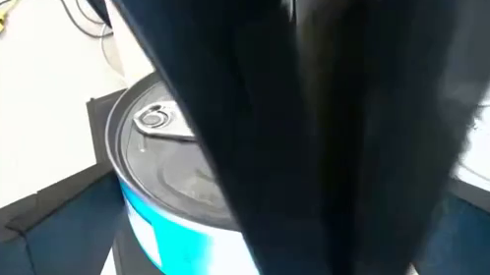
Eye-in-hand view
I want to know the distance between the gripper fingertips and the blue-sided tin located at [188, 235].
(1) 6.9 cm (2) 3.8 cm
Answer: 2
